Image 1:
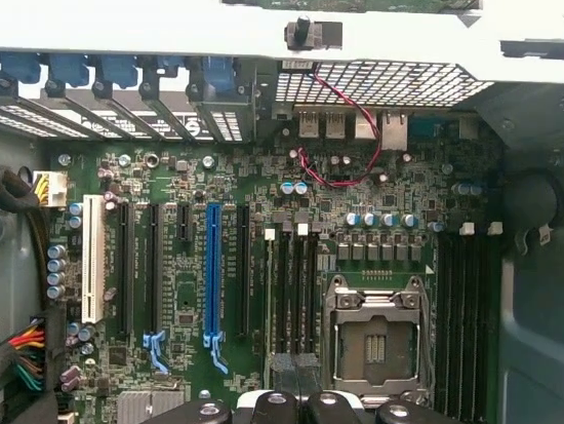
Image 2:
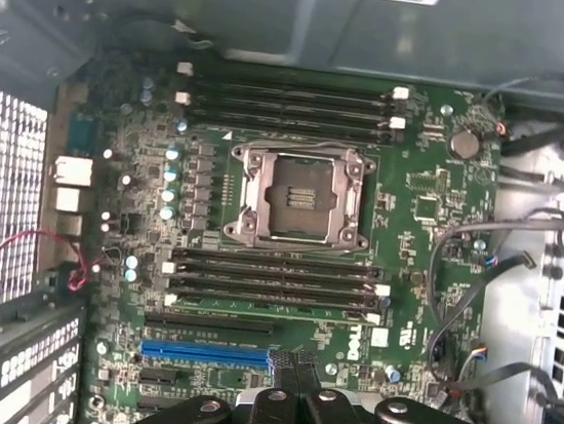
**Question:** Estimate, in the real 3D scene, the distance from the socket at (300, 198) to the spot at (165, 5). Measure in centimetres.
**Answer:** 14.9cm

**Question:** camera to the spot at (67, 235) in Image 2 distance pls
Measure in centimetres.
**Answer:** 27.1cm

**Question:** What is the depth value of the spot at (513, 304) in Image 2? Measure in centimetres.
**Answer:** 31.9cm

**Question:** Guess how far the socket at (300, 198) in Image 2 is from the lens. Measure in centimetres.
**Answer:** 29.3cm

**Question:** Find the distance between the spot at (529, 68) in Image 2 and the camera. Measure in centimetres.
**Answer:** 25.7cm

